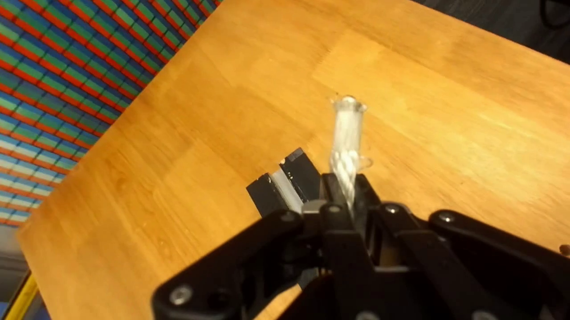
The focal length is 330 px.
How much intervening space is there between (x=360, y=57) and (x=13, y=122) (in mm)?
677

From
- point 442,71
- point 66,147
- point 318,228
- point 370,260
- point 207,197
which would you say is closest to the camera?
point 370,260

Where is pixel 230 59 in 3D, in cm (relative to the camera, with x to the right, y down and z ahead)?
(-7.8, -14.4, 45.9)

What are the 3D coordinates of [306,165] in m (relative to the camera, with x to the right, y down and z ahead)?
(0.019, 0.003, 0.304)

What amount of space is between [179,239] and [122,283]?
0.300 feet

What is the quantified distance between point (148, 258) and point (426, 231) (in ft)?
1.232

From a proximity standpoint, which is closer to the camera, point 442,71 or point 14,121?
point 442,71

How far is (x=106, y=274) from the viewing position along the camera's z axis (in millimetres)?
413

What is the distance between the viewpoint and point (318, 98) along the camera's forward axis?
1.284 feet

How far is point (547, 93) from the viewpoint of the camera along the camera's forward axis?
309mm

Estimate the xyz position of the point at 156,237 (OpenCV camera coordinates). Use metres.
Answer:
(-0.160, 0.094, 0.406)

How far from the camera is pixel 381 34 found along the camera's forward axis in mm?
390

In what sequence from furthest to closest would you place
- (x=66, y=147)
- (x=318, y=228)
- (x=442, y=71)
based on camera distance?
(x=66, y=147)
(x=442, y=71)
(x=318, y=228)

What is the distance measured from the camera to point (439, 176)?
31.8 centimetres

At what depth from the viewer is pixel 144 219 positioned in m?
0.421

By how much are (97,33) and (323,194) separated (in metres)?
0.705

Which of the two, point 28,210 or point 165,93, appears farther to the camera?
point 28,210

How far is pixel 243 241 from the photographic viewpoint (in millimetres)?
106

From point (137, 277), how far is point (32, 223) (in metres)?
0.227

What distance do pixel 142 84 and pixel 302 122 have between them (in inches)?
22.37

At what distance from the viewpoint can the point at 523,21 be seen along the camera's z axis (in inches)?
37.84

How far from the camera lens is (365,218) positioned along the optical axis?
140 millimetres

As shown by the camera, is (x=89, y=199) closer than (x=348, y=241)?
No
